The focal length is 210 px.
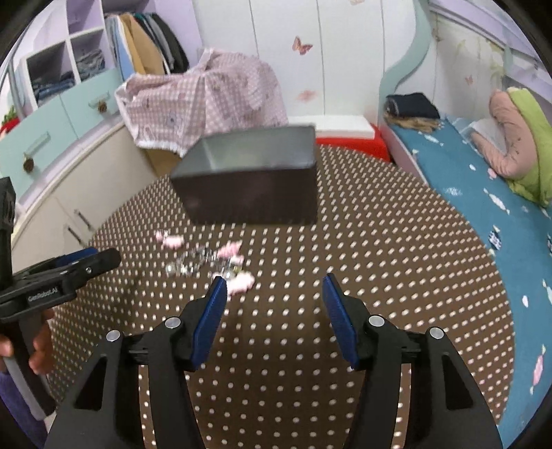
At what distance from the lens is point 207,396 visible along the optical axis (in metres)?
0.12

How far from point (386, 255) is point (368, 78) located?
55.48 inches

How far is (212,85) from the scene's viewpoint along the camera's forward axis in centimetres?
60.2

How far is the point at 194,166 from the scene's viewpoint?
225 millimetres

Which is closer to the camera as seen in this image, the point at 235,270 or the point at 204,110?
the point at 235,270

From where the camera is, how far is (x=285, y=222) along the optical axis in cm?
21.3

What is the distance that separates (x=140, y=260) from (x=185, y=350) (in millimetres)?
193

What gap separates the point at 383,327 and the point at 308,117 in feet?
4.72

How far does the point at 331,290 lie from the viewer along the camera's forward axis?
0.335ft

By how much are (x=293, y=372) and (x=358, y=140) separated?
3.908ft

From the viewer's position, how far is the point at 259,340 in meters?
0.14

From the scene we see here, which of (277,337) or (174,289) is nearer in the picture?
(277,337)

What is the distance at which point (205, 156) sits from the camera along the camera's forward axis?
0.25m

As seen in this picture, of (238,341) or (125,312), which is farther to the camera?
(125,312)

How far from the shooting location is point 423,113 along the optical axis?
2.816ft

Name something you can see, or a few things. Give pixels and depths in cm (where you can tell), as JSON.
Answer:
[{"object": "jewelry", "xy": [206, 259], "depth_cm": 20.0}, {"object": "dark box", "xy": [251, 182], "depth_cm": 18.1}, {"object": "bed", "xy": [465, 180]}]

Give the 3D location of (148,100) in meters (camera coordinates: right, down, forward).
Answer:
(-0.497, -0.519, 0.631)

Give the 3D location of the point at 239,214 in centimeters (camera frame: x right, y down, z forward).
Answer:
(-3.3, -1.6, 21.3)
